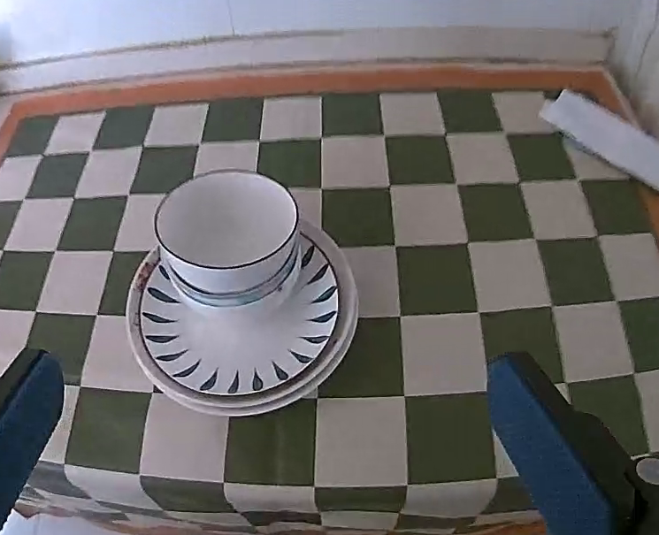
[INFO] the spot at pixel 484,283 distance from lens: 0.523 metres
[INFO] farther from viewpoint the spot at pixel 279,162 vs the spot at pixel 157,216: the spot at pixel 279,162
[INFO] more distant of the spot at pixel 32,266 / the spot at pixel 233,140: the spot at pixel 233,140
[INFO] viewer distance to the spot at pixel 448,414: 0.455 metres
